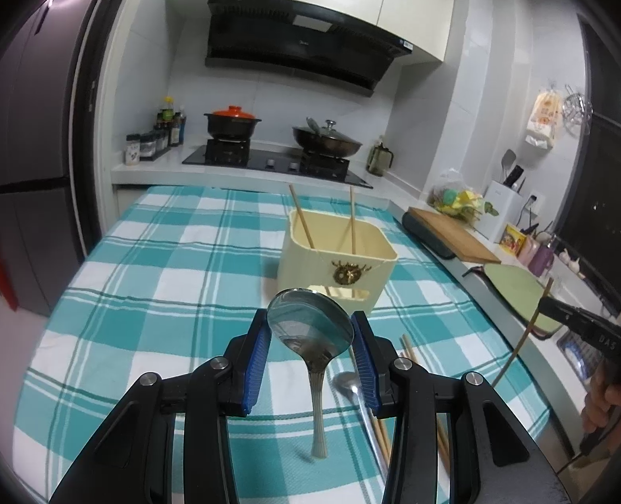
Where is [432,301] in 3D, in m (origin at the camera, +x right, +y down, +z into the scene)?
(0.263, 0.107, 0.475)

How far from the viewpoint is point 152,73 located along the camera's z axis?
651mm

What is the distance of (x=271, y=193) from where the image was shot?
2.557 ft

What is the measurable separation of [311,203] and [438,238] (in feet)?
1.354

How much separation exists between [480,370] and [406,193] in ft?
3.013

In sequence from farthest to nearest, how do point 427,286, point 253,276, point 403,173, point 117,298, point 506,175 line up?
point 403,173 > point 506,175 > point 427,286 > point 253,276 > point 117,298

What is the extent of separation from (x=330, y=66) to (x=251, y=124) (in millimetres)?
507

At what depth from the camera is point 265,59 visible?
0.873 m

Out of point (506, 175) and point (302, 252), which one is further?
point (506, 175)

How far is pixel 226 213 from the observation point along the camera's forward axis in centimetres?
60.2

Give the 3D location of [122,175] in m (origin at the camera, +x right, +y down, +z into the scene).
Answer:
(-0.618, -0.253, 0.602)

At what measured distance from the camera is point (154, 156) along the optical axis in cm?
74.0

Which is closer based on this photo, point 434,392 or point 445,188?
point 434,392

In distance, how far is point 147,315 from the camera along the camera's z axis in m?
0.284

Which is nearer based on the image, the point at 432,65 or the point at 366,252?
the point at 366,252

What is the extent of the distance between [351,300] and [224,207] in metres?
0.446

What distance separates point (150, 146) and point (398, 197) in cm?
99.9

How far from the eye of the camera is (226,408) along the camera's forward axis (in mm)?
63

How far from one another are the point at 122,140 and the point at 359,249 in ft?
2.811

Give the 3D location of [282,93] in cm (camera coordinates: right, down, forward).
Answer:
(-14.2, -82.2, 107.6)

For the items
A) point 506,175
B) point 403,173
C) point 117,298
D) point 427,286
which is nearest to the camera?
point 117,298

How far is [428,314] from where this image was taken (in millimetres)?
438

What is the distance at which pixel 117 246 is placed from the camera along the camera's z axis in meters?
0.381
